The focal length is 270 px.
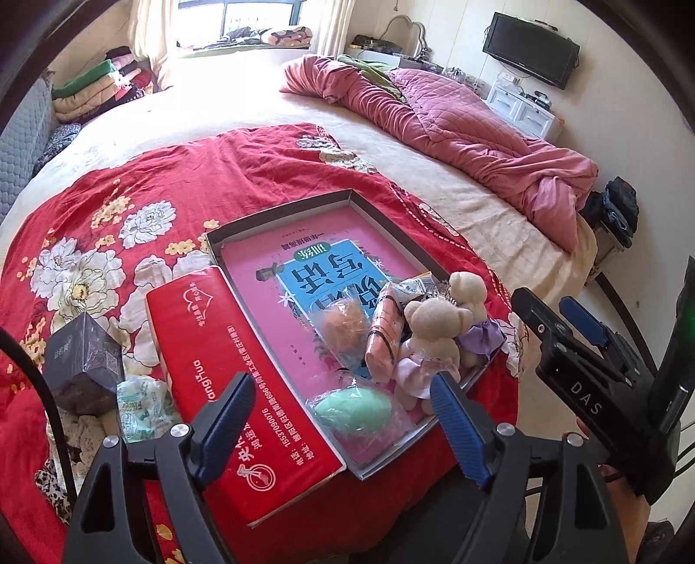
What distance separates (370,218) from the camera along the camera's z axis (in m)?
0.378

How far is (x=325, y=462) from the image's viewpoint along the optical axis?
0.134m

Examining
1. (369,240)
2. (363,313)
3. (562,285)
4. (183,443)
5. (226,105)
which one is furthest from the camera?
(226,105)

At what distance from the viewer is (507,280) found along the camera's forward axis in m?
0.385

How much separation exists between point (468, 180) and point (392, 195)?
31.7 centimetres

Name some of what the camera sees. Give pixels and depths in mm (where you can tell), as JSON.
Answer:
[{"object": "red tissue pack", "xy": [210, 332], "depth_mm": 162}, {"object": "red floral blanket", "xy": [143, 182], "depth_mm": 376}, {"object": "dark box", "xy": [83, 360]}]

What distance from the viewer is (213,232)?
0.284 metres

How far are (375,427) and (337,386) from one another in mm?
63

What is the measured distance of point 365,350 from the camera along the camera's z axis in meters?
0.237

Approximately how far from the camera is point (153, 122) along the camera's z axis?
1.934 ft

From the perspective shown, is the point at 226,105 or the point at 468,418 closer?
the point at 468,418

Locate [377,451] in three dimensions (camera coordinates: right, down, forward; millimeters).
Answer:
(28, 127, 203)

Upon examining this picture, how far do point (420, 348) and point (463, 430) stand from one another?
0.487ft

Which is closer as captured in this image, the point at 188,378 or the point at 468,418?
the point at 468,418

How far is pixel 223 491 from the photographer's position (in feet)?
0.358

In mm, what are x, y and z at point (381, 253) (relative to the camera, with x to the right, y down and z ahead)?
(49, -67, 352)

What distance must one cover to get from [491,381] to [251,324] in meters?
0.264

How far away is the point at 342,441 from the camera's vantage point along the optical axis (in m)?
0.192
